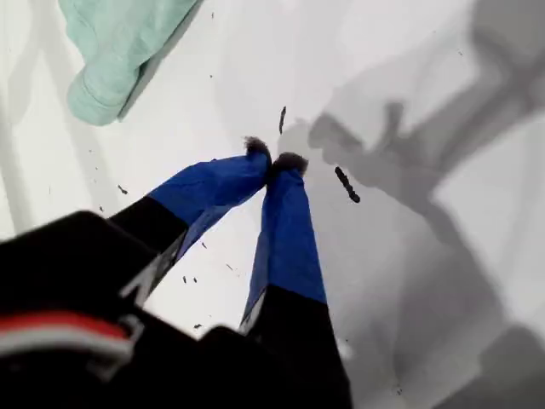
**Question:** If you measured straight from the spot at x=410, y=12 to the spot at x=359, y=158 with a ruler, what would you get?
A: 38 millimeters B: 61 millimeters C: 23 millimeters D: 14 millimeters
**Answer:** B: 61 millimeters

**Question:** What's the length of the vector from the spot at x=95, y=114 to the spot at x=524, y=20?
A: 532 millimeters B: 1083 millimeters C: 261 millimeters D: 2206 millimeters
**Answer:** C: 261 millimeters

**Question:** How far away from the viewer does the spot at x=524, y=20 sit?
A: 142 millimeters B: 90 millimeters C: 226 millimeters
**Answer:** A: 142 millimeters

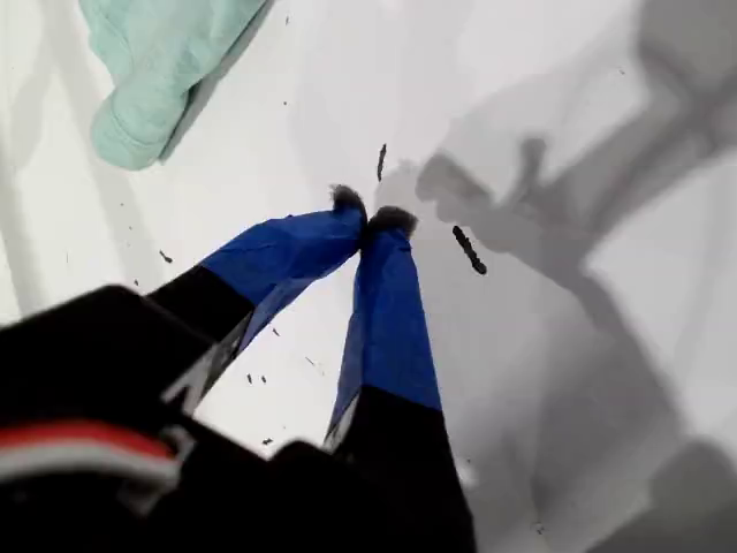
**Question:** If you measured straight from the spot at x=577, y=251 to the spot at x=723, y=159 with a ruler, what would you get?
A: 357 millimeters B: 44 millimeters C: 178 millimeters D: 89 millimeters
**Answer:** B: 44 millimeters

**Question:** What's the length of the vector from the spot at x=576, y=341 to the spot at x=375, y=186?
A: 91 millimeters B: 65 millimeters
**Answer:** A: 91 millimeters

**Question:** How far away from the viewer does the spot at x=704, y=144 sit?
A: 148 millimeters B: 288 millimeters
**Answer:** A: 148 millimeters

